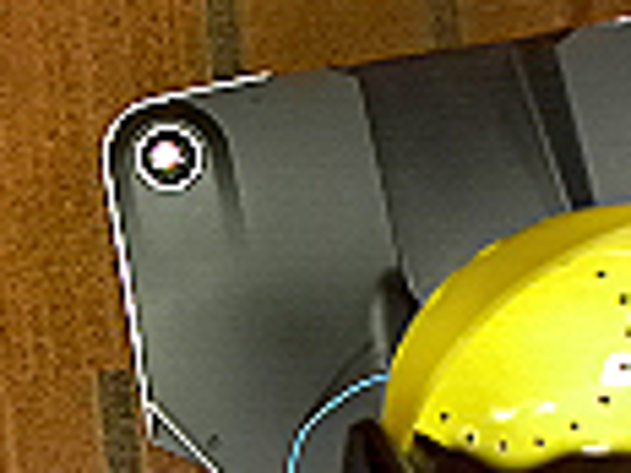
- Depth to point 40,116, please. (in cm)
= 63.8
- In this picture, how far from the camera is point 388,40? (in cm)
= 71.9
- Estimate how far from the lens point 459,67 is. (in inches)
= 19.2
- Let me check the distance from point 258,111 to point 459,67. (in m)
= 0.212
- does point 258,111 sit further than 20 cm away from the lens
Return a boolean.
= true
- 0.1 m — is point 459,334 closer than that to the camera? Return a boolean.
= false
